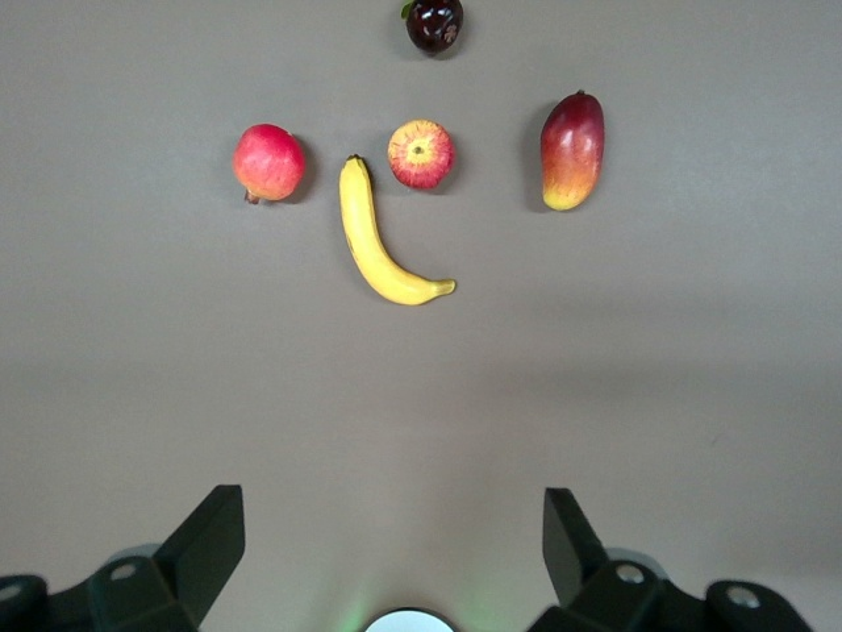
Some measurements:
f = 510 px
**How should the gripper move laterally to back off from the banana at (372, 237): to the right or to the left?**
Right

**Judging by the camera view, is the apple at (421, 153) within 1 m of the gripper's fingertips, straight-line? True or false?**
True

